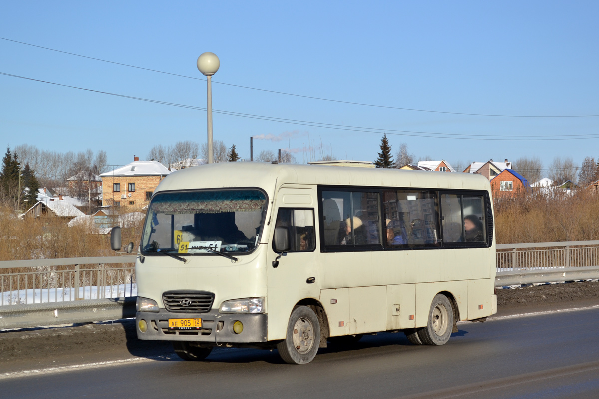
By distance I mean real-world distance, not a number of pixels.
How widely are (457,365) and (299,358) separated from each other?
2155 millimetres

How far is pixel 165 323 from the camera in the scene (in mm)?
8922

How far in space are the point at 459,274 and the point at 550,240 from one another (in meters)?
23.5

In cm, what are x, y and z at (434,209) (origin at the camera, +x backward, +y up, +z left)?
(-1180, -17, -228)

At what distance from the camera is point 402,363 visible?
9.63 m

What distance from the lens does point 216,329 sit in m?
8.66

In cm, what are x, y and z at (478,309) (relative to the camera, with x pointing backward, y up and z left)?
(-1246, -198, -321)

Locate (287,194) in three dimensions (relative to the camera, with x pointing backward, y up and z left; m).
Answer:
(-9.38, 0.06, 0.16)

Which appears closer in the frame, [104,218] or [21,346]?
[21,346]

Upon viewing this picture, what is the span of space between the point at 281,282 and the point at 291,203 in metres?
1.09

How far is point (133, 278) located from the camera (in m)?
14.1

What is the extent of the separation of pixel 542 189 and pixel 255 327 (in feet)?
130

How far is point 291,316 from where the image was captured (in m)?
9.12

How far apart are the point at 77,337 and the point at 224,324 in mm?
3604

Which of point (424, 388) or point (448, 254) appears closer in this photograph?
point (424, 388)

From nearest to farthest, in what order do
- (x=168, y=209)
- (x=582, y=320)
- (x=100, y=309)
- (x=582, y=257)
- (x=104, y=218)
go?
(x=168, y=209) → (x=100, y=309) → (x=582, y=320) → (x=582, y=257) → (x=104, y=218)

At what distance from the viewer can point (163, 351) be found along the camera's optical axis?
10.7m

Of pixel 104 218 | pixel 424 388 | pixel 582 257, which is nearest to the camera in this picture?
pixel 424 388

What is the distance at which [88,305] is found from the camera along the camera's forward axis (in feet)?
36.6

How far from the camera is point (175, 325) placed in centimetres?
884

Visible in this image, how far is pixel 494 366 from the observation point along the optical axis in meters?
9.23

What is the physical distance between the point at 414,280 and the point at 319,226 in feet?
7.51

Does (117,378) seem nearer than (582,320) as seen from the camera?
Yes
